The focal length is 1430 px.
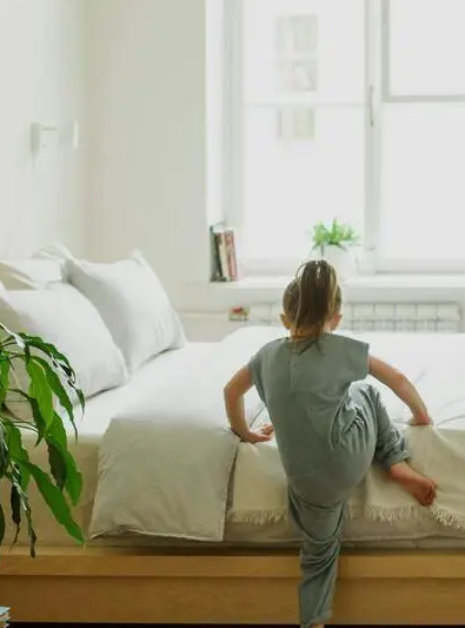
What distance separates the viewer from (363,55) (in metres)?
6.11

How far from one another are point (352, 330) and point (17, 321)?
2.15m

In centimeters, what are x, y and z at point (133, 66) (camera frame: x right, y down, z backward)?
(-41, -103, -593)

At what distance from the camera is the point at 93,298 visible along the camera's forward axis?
465cm

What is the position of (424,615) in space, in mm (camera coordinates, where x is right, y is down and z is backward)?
(460, 719, -3483)

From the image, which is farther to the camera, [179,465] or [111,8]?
[111,8]

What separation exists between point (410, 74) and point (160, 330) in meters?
1.91

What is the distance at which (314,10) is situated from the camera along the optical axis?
6128mm

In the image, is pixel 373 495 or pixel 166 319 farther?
pixel 166 319

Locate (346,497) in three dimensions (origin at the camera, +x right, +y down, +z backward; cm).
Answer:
(27, 43, -340)

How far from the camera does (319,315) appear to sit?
3.48 m

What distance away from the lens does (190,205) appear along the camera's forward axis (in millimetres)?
5965

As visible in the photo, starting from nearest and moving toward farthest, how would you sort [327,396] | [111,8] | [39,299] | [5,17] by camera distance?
[327,396]
[39,299]
[5,17]
[111,8]

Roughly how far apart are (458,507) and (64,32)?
2.97 metres

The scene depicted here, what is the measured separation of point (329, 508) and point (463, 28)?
3.22 m

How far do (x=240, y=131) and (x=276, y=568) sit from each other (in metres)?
3.06

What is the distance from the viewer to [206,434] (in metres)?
3.50

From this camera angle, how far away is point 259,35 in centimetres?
617

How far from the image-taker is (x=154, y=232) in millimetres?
5983

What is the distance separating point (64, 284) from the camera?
4.52 m

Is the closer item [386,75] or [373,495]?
[373,495]

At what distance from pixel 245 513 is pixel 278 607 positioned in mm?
249

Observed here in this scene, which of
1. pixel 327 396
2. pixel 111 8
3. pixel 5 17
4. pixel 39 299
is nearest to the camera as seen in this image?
pixel 327 396
